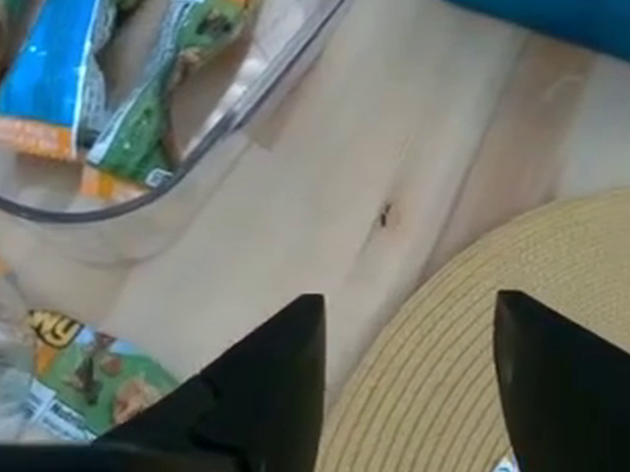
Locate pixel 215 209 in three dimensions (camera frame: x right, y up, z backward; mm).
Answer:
(-37, 10, -253)

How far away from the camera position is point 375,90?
27.8 cm

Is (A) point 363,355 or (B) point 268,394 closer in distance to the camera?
(B) point 268,394

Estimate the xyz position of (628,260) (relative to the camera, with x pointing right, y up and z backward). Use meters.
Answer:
(0.137, -0.011, -0.278)

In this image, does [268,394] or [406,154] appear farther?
[406,154]

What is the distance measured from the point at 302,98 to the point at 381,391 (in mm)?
122

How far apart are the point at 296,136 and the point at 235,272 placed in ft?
0.200

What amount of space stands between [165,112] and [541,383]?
0.170m

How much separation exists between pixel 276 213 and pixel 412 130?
0.070m

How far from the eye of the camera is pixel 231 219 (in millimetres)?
254

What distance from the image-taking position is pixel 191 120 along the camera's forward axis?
26.0 cm

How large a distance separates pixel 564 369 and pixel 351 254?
0.183m

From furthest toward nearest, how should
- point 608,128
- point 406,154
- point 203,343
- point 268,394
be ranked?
point 608,128, point 406,154, point 203,343, point 268,394

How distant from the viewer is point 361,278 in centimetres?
25.7

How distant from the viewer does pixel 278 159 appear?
0.863 ft

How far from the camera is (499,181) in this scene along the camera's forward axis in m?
0.278

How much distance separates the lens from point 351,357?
0.816ft

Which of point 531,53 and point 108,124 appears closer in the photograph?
point 108,124

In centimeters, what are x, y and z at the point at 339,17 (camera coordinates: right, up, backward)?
(1.1, 9.6, -28.4)

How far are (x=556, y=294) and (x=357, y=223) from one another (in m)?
0.088

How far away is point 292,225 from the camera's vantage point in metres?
0.257

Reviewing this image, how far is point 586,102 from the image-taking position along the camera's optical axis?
11.70 inches

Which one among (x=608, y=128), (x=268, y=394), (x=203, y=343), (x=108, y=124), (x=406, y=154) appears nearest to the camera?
(x=268, y=394)
